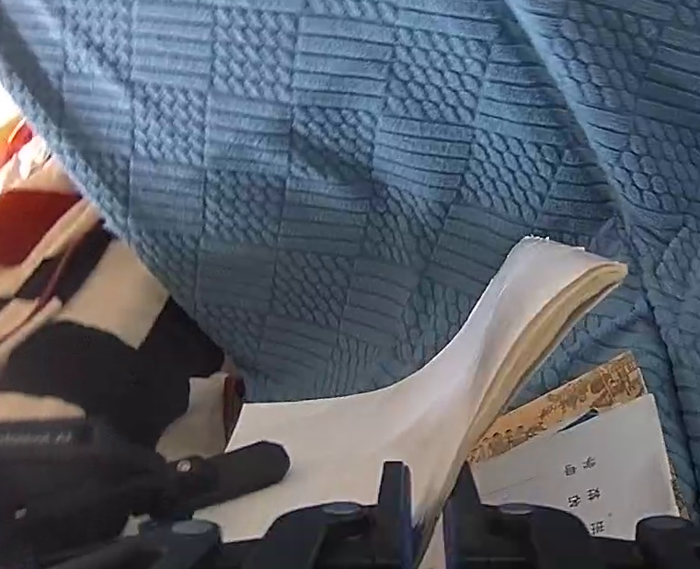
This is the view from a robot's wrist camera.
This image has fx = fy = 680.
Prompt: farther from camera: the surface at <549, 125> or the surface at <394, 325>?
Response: the surface at <394, 325>

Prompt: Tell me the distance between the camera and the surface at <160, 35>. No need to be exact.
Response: about 17 inches

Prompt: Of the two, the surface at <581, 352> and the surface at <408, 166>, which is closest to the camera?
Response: the surface at <581, 352>

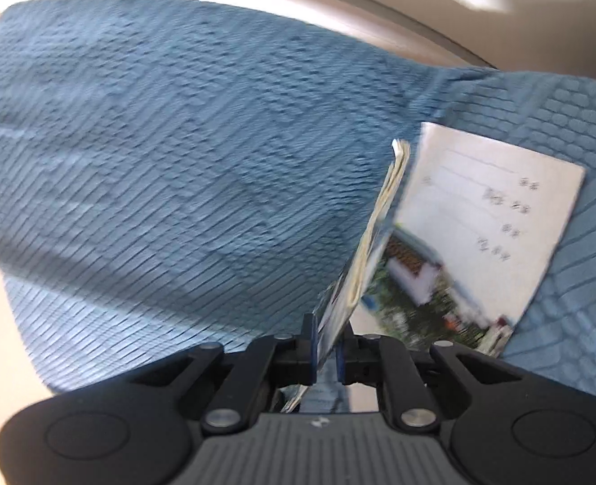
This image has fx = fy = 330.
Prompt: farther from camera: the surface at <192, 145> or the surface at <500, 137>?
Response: the surface at <192, 145>

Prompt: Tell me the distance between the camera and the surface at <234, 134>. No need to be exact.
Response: about 11 inches

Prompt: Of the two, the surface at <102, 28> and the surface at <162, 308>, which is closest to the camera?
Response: the surface at <102, 28>

